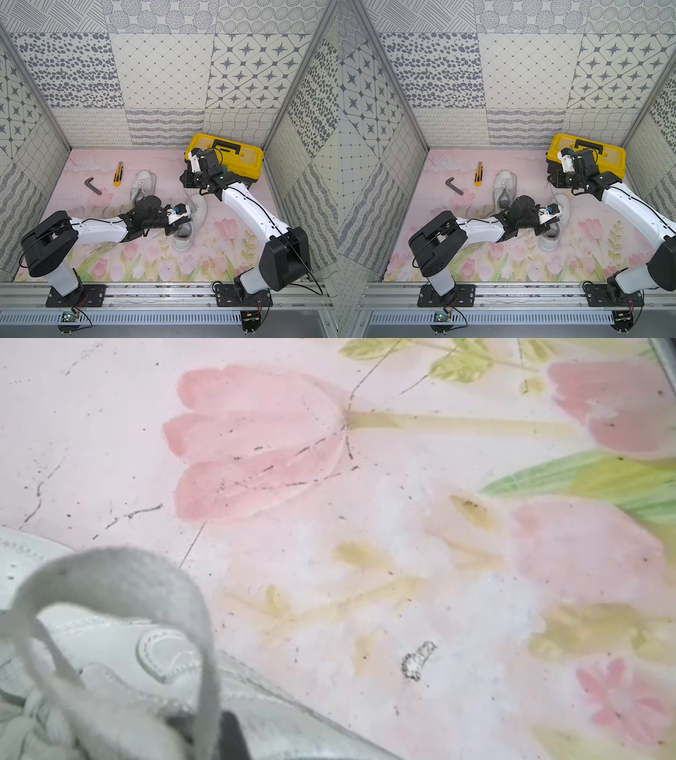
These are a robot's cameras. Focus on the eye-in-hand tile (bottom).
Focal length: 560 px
Could you estimate how far the spot at pixel column 427, row 647 is from the camera?
Answer: Looks like 9.8 inches.
What's the distance from my viewpoint to the spot at pixel column 247, row 468?
Answer: About 11.1 inches from the camera.
how far away is the spot at pixel column 38, row 530 from the camera in this shot
Answer: Its depth is about 10.0 inches.
